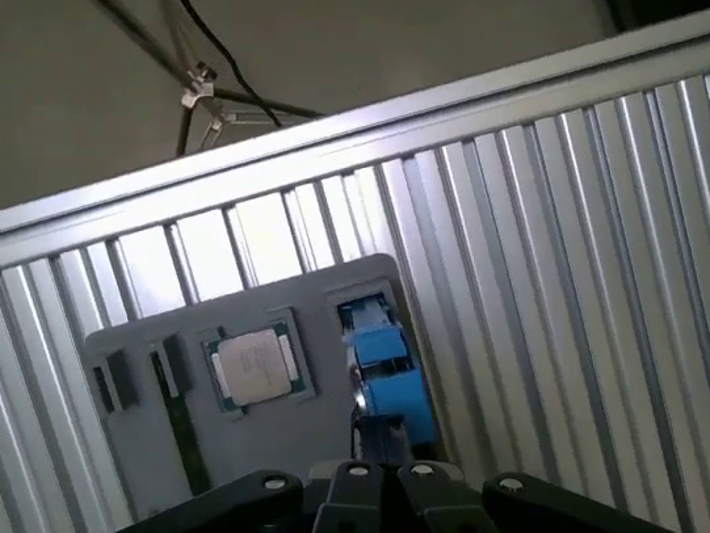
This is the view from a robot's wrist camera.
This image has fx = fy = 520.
(1) please estimate depth for point (278, 152)
(Unit: millimetres)
Solution: 334 mm
(2) I'd like the distance from the camera to point (656, 465). (Unit: millimetres)
Solution: 346 mm
(3) Which is farther out, point (250, 402) or point (19, 87)?
Solution: point (19, 87)
(4) If you measured straight from point (278, 152) to point (656, 465) with a ruler, what would you get, in millimetres?
Solution: 323 mm
(5) Point (160, 214) and point (268, 309): distance, in millimetres?
Solution: 93 mm
(6) Give me the depth of point (160, 214). (Unit: millimetres)
Solution: 332 mm
(7) From the camera, how far is point (268, 309), in millimetres?
Solution: 330 mm
